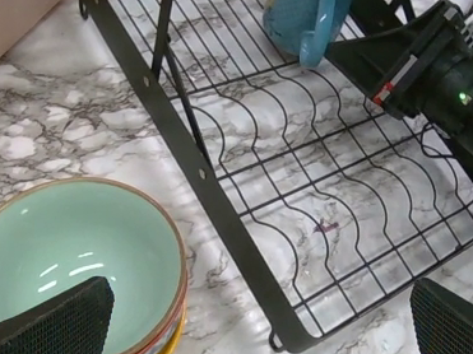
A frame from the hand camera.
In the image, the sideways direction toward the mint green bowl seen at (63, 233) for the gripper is left.
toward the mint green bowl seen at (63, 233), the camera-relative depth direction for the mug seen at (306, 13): closer
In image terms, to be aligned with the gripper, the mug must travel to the left.
